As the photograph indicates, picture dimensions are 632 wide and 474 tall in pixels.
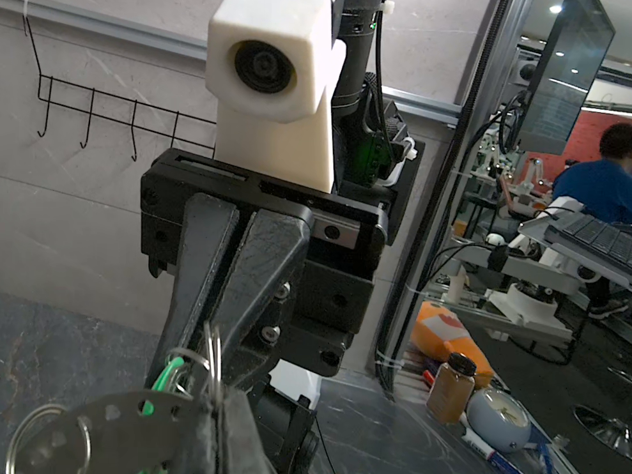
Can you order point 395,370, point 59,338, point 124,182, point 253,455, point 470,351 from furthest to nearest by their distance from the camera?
point 470,351, point 395,370, point 124,182, point 59,338, point 253,455

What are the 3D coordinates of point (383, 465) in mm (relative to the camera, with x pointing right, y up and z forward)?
(83, -297, 693)

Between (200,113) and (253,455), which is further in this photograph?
(200,113)

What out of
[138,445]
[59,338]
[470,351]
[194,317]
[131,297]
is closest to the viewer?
[138,445]

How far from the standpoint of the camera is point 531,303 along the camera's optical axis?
1336 millimetres

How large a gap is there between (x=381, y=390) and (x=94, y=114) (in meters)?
0.688

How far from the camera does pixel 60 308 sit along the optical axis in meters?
0.709

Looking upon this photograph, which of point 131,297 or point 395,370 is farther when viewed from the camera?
point 395,370

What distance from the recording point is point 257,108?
0.444 feet

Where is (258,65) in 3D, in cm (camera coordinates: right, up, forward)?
(-1.8, 4.9, 12.5)

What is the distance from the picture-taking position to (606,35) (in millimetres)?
734

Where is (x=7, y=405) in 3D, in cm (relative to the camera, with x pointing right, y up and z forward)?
(-39.8, -20.6, 51.3)

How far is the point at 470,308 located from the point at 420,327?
40.3 centimetres

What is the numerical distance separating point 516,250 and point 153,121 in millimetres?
667

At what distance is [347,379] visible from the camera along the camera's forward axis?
843 millimetres

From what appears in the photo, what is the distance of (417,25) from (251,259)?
2.211ft

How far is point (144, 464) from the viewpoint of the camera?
10.5cm

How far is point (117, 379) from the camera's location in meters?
0.628

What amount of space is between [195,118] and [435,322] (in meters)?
0.633

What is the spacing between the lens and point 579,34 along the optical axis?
623 mm

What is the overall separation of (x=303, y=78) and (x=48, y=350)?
0.675 meters

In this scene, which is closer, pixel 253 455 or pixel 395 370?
pixel 253 455

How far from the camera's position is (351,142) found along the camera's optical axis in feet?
0.816
